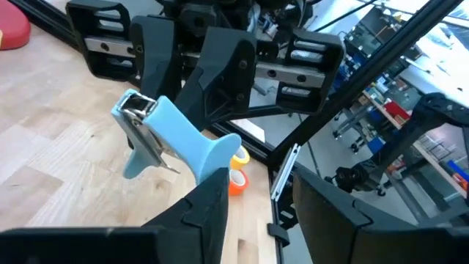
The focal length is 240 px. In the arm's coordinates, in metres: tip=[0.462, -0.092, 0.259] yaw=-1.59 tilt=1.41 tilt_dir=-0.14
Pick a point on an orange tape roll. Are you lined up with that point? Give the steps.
Orange tape roll: at (238, 178)
Spot straight below the gripper: below the image
Gap right in the image ≈ 0.154 m
Gap up in the image ≈ 0.294 m
Image right, in the arm's axes = (cos(yaw), sin(yaw)) = (cos(-1.59), sin(-1.59)) = (-0.019, -1.000)
Image up, in the arm's axes = (-sin(yaw), cos(yaw)) = (1.000, -0.019)
Move = gap right × image right + gap up × image up = 0.154 × (-0.019, -1.000) + 0.294 × (1.000, -0.019) = (0.291, -0.160) m
Target = tip + move = (0.462, -0.092) + (0.291, -0.160) = (0.753, -0.252) m
Distance to move = √(0.291² + (-0.160)²) = 0.332 m
Lined up (within 0.02 m)? 0.332 ≥ 0.02, so no
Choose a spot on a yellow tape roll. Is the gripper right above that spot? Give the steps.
Yellow tape roll: at (239, 160)
Spot straight below the gripper: below the image
Gap right in the image ≈ 0.139 m
Gap up in the image ≈ 0.318 m
Image right, in the arm's axes = (cos(yaw), sin(yaw)) = (cos(-1.59), sin(-1.59)) = (-0.019, -1.000)
Image up, in the arm's axes = (-sin(yaw), cos(yaw)) = (1.000, -0.019)
Move = gap right × image right + gap up × image up = 0.139 × (-0.019, -1.000) + 0.318 × (1.000, -0.019) = (0.315, -0.145) m
Target = tip + move = (0.462, -0.092) + (0.315, -0.145) = (0.777, -0.237) m
Distance to move = √(0.315² + (-0.145)²) = 0.347 m
Lined up (within 0.02 m)? 0.347 ≥ 0.02, so no
